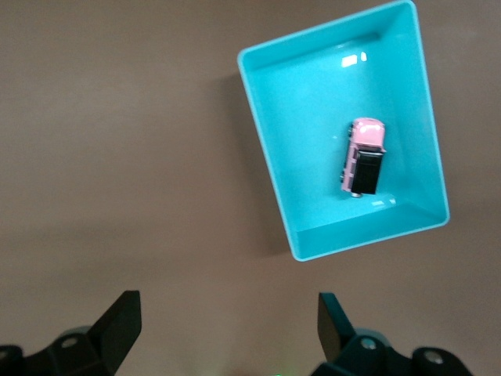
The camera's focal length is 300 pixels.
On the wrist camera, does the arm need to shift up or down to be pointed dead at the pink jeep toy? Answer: up
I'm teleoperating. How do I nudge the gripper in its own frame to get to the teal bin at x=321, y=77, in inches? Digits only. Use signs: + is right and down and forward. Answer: [+5.1, -8.1, +14.5]
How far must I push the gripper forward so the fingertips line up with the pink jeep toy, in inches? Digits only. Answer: 13.0
